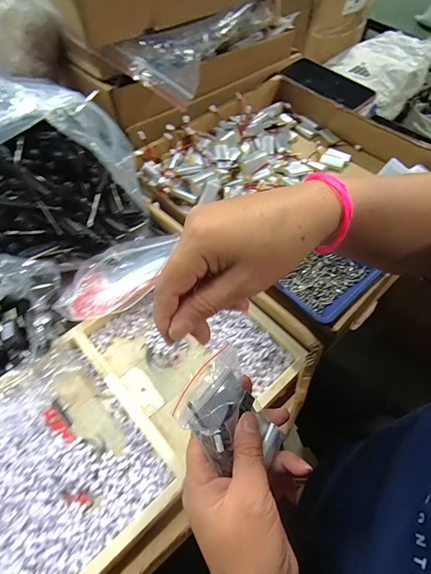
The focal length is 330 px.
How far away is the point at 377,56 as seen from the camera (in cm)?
115.6

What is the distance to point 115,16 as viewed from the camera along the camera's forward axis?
0.40 meters

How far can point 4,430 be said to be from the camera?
31.3 centimetres

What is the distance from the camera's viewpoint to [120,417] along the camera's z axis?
32.3 centimetres

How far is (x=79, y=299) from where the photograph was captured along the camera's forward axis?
1.221ft

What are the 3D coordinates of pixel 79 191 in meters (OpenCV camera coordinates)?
(-0.160, -0.113, 0.396)

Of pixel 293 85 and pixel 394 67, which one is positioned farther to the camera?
pixel 394 67

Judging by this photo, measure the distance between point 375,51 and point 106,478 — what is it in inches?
57.71

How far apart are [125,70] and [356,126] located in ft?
1.17

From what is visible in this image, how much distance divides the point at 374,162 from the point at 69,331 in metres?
0.52

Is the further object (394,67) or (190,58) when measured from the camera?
(394,67)

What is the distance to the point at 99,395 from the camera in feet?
1.11

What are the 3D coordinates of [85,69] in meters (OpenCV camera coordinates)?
(-0.193, -0.322, 0.499)

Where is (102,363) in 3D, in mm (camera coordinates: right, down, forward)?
(-114, 77, 337)

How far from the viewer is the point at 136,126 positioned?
1.711ft

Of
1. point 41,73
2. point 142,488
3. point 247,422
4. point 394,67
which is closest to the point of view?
point 247,422

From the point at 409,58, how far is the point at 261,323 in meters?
1.27

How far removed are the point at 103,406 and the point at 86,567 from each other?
4.87 inches

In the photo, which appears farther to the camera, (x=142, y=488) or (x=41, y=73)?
(x=41, y=73)

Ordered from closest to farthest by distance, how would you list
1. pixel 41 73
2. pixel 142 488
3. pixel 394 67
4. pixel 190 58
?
pixel 142 488, pixel 190 58, pixel 41 73, pixel 394 67

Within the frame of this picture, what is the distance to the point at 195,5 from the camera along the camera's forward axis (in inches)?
17.54

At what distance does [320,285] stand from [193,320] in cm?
22.7

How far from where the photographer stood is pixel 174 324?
0.21 meters
